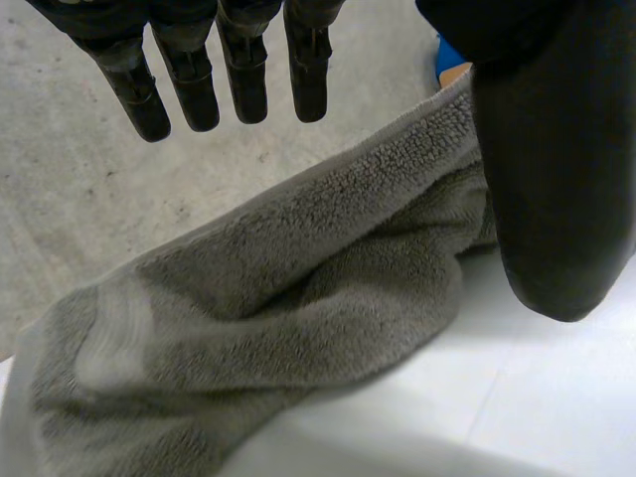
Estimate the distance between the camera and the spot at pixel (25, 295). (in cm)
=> 48.8 cm
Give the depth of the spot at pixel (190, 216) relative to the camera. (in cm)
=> 65.2 cm
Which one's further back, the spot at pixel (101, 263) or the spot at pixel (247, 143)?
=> the spot at pixel (247, 143)
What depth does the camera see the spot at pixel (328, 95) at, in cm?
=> 91.3 cm
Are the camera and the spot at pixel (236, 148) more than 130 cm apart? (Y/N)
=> N
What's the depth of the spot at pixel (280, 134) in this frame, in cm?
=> 80.4 cm
